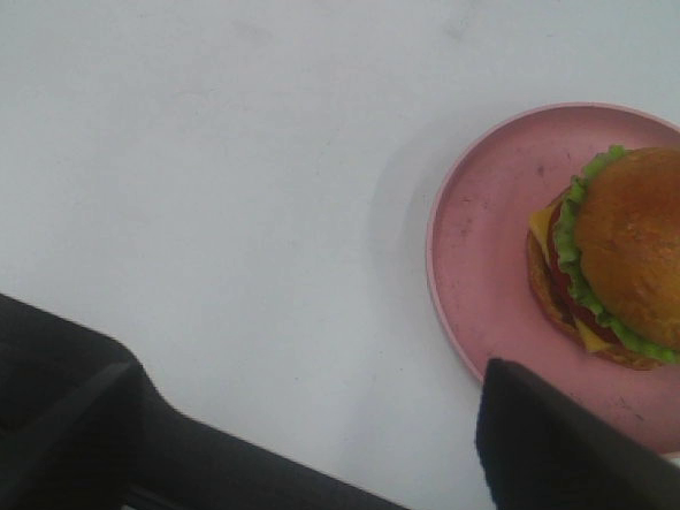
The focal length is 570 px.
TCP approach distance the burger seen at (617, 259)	15 cm
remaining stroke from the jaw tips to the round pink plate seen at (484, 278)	22 cm
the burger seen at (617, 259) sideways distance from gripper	Right by 15 cm
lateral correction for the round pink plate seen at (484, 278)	Right
